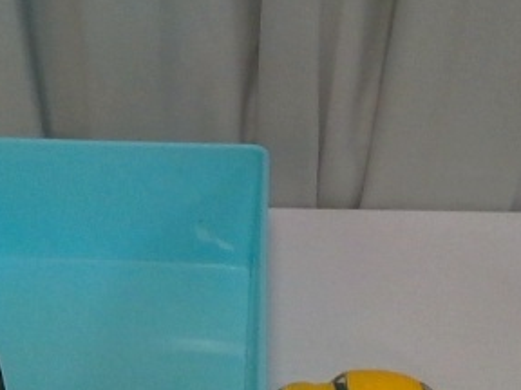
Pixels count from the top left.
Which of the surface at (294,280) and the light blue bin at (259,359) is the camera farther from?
The surface at (294,280), by depth.

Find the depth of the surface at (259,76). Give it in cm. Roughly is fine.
Close to 55 centimetres.

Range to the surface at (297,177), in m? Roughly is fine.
It's roughly 0.61 metres from the lens.

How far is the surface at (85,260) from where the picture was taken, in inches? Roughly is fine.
Somewhere near 22 inches.

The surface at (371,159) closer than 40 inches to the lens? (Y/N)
Y.

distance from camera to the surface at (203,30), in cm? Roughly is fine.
It's about 53 centimetres away.

